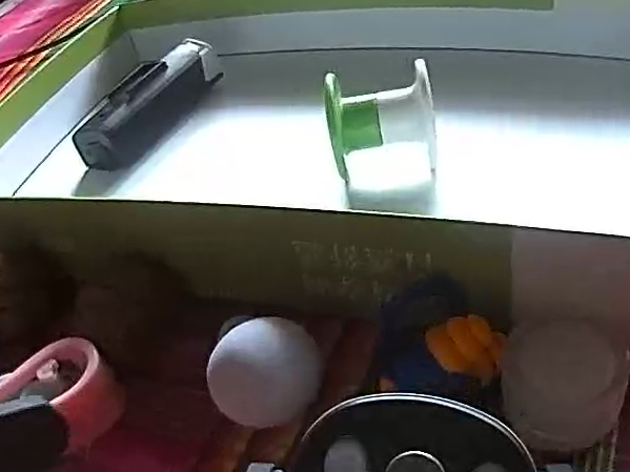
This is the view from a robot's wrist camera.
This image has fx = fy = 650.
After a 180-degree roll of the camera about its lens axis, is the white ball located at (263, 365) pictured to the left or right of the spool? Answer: Right
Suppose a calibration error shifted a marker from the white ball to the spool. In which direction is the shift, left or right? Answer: Right
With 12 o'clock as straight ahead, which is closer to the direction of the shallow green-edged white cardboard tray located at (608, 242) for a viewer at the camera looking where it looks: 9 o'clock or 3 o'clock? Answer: 3 o'clock
